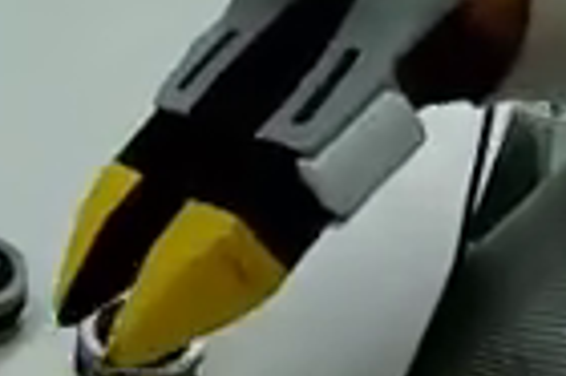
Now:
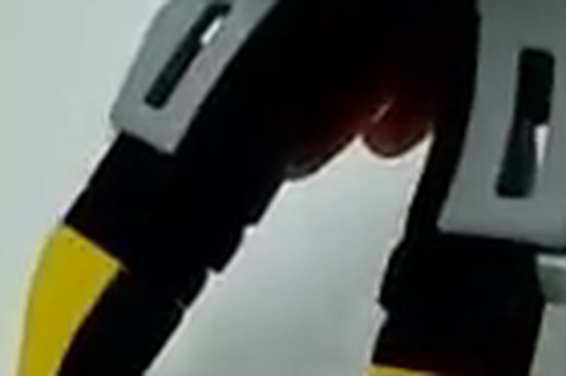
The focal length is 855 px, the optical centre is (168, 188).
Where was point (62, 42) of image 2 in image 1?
[115, 8]
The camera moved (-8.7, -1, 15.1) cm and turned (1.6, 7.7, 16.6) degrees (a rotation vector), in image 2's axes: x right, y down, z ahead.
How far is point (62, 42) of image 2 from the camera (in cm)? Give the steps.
In image 1: (115, 8)
Lens distortion: small
Without the rotation = (115, 8) rotated by (-1.6, -7.7, -16.6) degrees = (-47, 69)
Shift in x = -47 - 62 = -109 px
Pixels from centre = -47 - 168 = -215 px
Depth = (focal length · move right - pixels from centre · move ahead) / shift = (855 · (-8.7) - (-215) · 15.1) / (-109) = (-7438.5 - (-3246.5)) / (-109) = -4192 / (-109) = 38.5 cm
